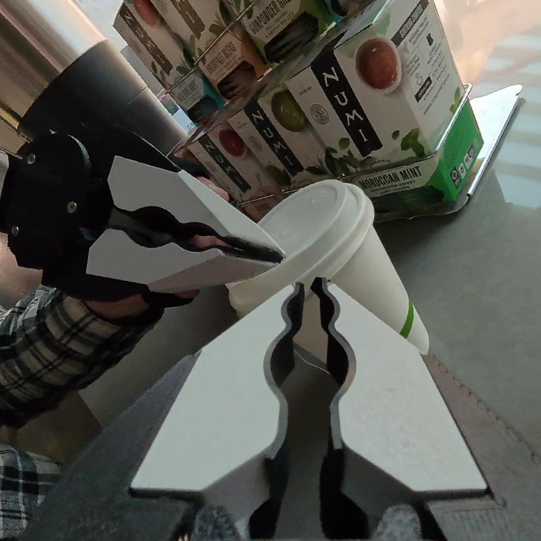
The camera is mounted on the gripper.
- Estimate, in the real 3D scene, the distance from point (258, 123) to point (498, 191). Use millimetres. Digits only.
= 213
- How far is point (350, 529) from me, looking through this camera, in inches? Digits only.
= 7
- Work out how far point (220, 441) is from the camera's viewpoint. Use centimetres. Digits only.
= 7
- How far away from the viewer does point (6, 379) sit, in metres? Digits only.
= 0.34
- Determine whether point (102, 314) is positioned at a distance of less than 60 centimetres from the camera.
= yes
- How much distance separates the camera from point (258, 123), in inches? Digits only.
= 14
